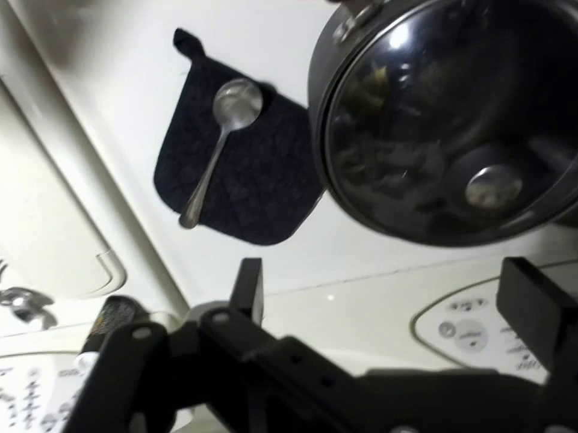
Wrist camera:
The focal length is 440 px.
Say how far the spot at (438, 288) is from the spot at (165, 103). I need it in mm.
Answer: 361 mm.
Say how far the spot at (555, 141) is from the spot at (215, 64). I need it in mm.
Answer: 260 mm.
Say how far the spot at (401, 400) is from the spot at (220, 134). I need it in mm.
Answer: 346 mm.
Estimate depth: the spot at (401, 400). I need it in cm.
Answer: 8.3 cm.
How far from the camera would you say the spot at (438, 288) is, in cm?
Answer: 51.5 cm.
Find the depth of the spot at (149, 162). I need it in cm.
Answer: 42.8 cm.
